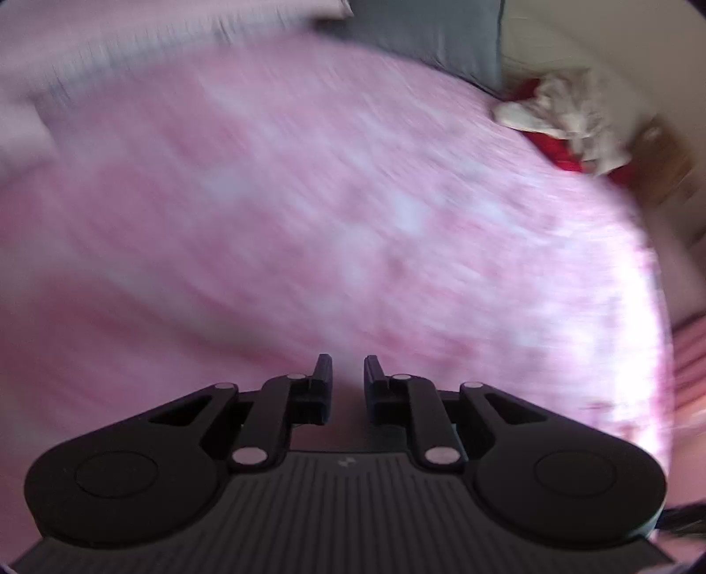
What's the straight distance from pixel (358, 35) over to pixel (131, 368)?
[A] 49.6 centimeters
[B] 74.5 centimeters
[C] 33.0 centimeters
B
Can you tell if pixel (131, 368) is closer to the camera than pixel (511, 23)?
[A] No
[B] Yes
B
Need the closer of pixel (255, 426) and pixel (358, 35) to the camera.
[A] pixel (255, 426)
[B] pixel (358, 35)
A
